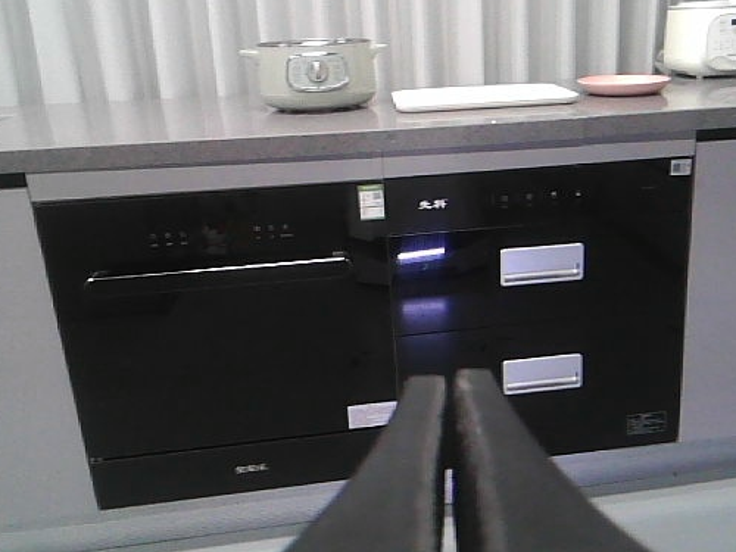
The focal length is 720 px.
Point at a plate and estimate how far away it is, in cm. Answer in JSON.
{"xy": [623, 84], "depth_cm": 151.4}
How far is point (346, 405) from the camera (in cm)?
141.1
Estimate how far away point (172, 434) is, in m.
1.37
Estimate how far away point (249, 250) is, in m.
1.29
